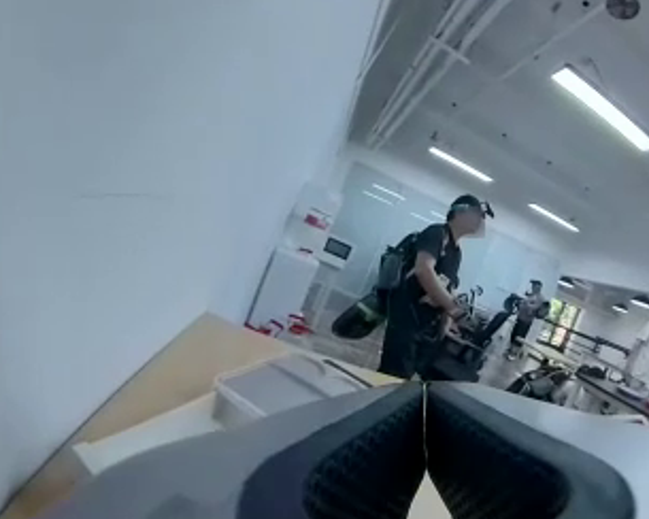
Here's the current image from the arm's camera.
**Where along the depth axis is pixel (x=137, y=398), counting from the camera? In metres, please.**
0.478 metres

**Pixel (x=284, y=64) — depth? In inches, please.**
25.3 inches

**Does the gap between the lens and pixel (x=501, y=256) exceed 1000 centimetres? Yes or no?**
no

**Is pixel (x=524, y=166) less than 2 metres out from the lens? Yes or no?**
no

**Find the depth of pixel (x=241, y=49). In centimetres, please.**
43.8 centimetres

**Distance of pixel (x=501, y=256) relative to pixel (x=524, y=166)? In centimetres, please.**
158.7 centimetres

